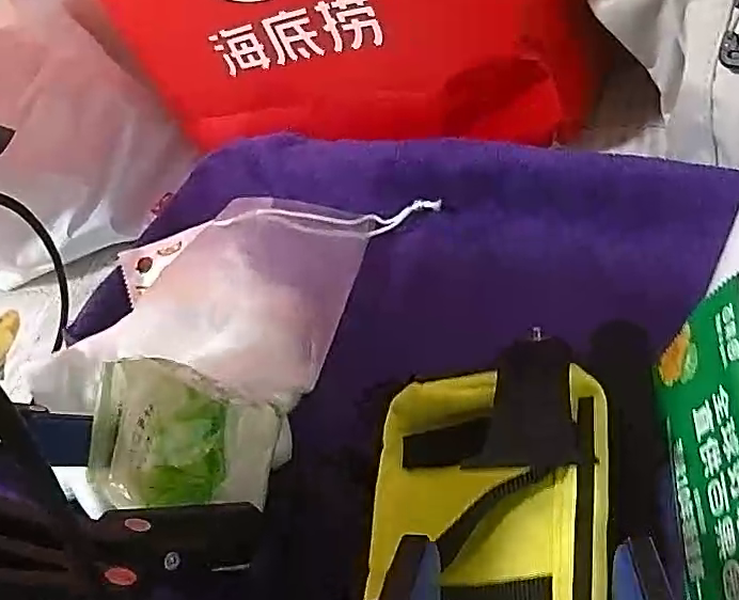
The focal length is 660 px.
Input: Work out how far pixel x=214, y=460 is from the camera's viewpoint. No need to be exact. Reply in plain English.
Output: The distance between the camera and pixel x=214, y=460 comes out to 20 centimetres.
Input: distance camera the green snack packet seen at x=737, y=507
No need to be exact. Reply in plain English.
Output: The depth of the green snack packet seen at x=737, y=507 is 14 centimetres.
